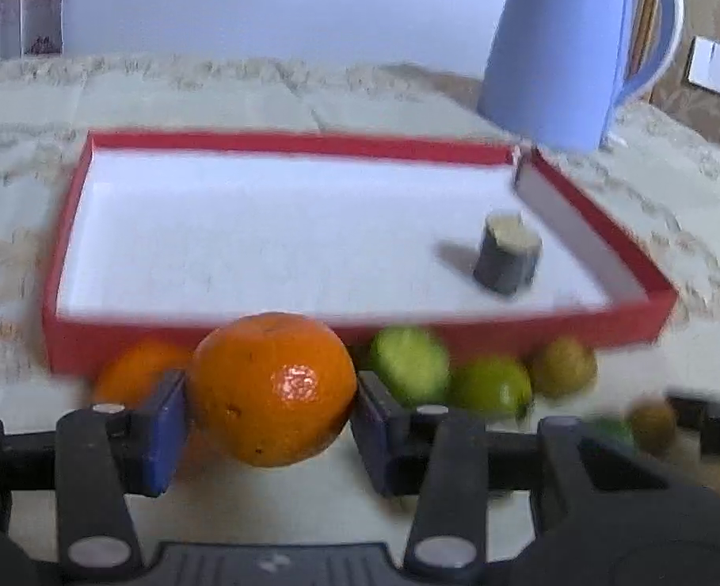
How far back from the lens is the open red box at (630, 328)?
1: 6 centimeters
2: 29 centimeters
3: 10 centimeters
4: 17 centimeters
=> 2
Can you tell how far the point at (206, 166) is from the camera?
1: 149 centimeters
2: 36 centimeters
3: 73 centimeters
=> 2
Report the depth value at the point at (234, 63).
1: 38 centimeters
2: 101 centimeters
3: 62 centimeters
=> 3
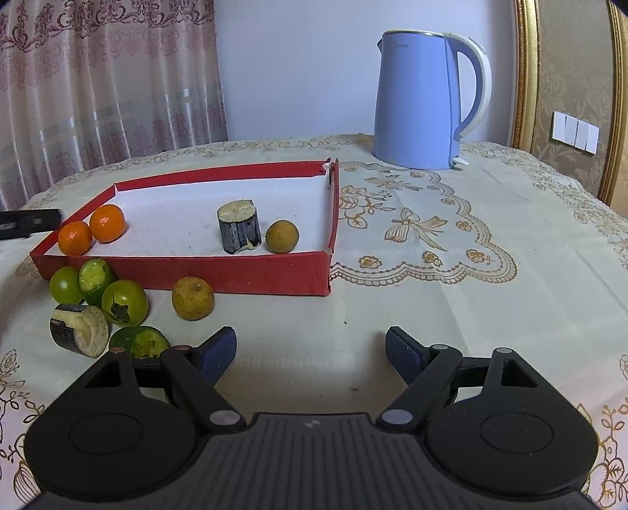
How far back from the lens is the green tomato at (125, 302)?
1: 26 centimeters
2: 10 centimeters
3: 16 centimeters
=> 3
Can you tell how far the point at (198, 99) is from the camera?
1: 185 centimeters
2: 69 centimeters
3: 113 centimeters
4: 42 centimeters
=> 3
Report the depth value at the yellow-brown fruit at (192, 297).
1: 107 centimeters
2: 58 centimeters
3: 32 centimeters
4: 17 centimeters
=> 4
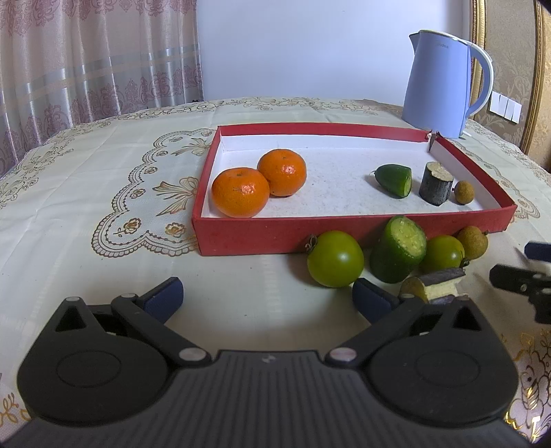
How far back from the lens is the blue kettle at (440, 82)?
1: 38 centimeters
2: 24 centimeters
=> 1
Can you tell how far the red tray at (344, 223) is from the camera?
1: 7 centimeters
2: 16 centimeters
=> 2
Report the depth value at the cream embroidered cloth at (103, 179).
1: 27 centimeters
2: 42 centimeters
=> 1
